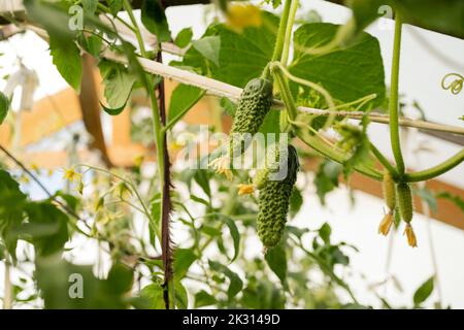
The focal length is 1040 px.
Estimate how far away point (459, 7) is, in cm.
48.7
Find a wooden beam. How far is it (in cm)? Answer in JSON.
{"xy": [92, 107], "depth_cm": 308.3}
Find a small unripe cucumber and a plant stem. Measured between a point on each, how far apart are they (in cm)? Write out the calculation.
Small unripe cucumber: at (276, 203), depth ~ 79.6 cm
Plant stem: at (395, 98), depth ~ 77.2 cm
Gap in the image plane ~ 11.7 cm
Depth gap = 79.6 - 77.2 = 2.4 cm
Distance = sqrt(gap in the image plane**2 + depth gap**2) = sqrt(11.7**2 + 2.4**2) = 11.9 cm
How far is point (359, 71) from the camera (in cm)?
109.7
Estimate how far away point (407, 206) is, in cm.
77.1
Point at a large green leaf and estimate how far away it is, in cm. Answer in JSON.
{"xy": [237, 52], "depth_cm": 109.9}
